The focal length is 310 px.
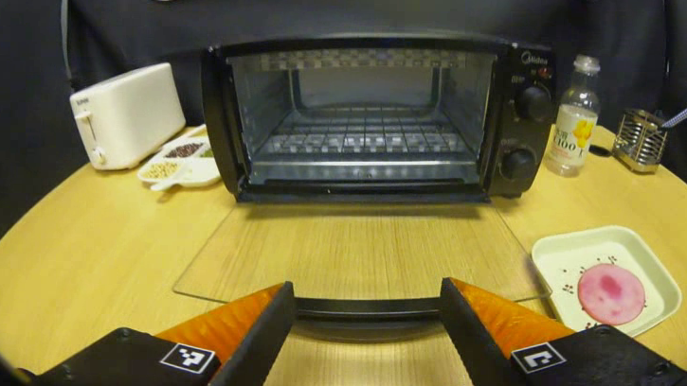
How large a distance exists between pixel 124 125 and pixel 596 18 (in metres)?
1.05

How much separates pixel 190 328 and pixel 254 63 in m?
0.25

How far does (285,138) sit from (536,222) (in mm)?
335

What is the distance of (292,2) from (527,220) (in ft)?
1.96

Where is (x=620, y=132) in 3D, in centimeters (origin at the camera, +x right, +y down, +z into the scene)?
(50.2, -10.7, 36.8)

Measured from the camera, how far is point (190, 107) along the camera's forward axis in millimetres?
606

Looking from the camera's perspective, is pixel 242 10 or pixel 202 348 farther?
pixel 242 10

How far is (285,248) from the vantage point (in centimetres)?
28.9

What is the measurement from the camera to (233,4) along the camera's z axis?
0.48 m

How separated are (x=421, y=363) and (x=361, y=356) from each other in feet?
0.14

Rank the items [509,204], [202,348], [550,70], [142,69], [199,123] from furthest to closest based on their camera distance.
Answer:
[199,123] > [142,69] > [509,204] > [550,70] > [202,348]

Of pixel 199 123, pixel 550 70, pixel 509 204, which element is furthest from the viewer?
pixel 199 123

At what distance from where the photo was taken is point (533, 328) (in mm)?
87

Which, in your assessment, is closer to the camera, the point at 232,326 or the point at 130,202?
the point at 232,326

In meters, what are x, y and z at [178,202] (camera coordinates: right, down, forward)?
(-0.220, 0.020, 0.362)

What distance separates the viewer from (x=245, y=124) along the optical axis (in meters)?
0.31

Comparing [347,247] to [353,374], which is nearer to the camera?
[353,374]

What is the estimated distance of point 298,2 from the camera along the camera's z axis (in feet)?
1.60

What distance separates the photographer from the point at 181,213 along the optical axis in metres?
0.34

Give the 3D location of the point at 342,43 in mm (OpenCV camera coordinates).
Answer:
(-3, -141, 226)

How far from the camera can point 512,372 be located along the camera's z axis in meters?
0.06

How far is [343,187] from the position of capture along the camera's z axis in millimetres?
321

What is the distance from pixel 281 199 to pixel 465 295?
9.63 inches
